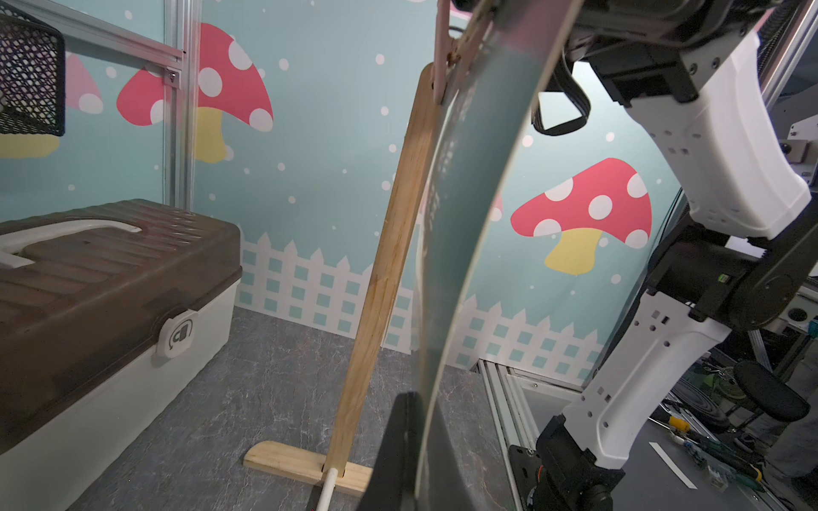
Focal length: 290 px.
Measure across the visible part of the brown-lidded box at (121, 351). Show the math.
True size ≈ 30.2 cm
Edges: (121, 201), (121, 453)
Size in pixels = 453 - 201 = 252 px
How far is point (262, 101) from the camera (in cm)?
54.7
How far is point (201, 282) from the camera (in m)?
0.39
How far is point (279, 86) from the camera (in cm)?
53.9
